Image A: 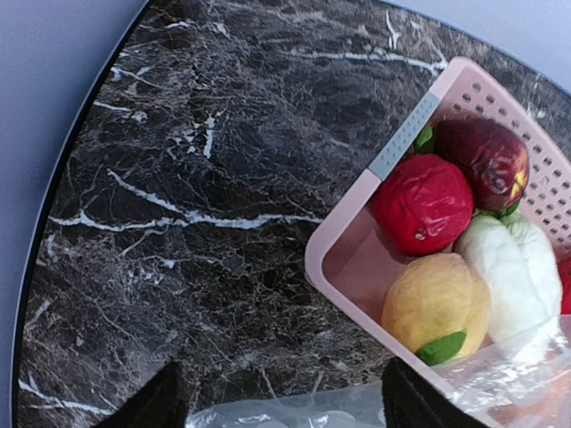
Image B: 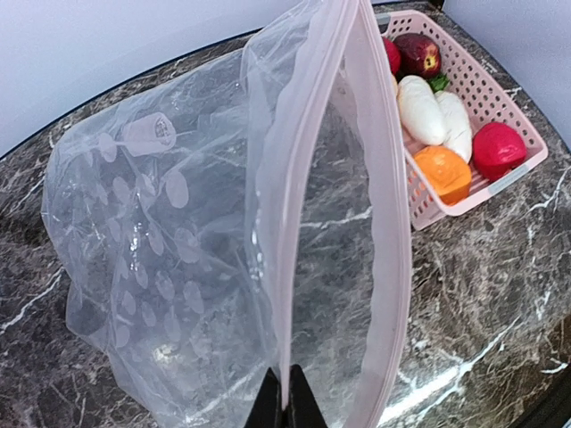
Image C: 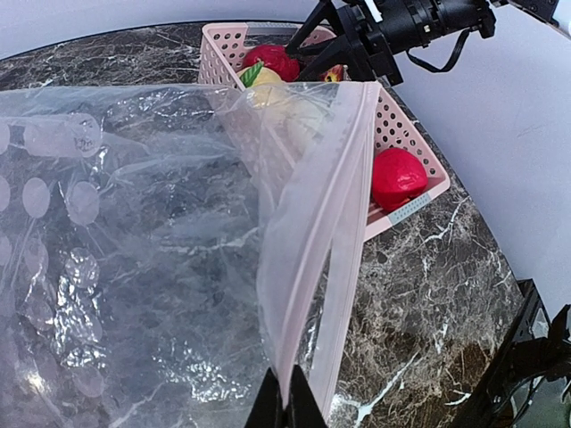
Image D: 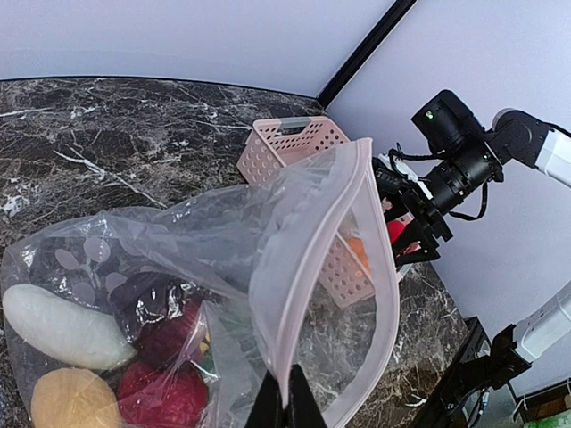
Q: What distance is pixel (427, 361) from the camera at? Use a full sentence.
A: From where the picture was taken, pixel (427, 361) is about 0.446 meters away.
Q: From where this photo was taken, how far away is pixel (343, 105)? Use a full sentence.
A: In camera coordinates, pixel (343, 105) has a depth of 0.828 meters.
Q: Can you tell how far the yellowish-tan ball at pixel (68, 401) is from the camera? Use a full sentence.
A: Relative to the camera, the yellowish-tan ball at pixel (68, 401) sits at a depth of 0.151 meters.
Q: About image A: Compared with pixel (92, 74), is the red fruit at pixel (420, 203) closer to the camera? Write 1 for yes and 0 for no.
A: 1
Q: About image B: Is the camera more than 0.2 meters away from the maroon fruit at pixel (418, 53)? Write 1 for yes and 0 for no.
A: 1
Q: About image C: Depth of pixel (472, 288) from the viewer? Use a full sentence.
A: From the lens, pixel (472, 288) is about 0.392 meters away.
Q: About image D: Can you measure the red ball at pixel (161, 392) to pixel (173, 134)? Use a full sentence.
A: The 3D distance between the red ball at pixel (161, 392) and pixel (173, 134) comes to 0.362 meters.
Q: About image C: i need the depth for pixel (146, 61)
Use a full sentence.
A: In camera coordinates, pixel (146, 61) has a depth of 0.356 meters.
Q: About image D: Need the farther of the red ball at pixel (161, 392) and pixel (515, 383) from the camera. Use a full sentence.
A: Comparing how far the red ball at pixel (161, 392) and pixel (515, 383) are from the camera, the farther is pixel (515, 383).
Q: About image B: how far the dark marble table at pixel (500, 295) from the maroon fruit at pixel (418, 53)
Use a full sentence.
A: From the dark marble table at pixel (500, 295) to the maroon fruit at pixel (418, 53) it is 0.337 meters.
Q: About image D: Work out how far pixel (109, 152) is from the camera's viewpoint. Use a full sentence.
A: Pixel (109, 152) appears at a camera distance of 0.359 meters.
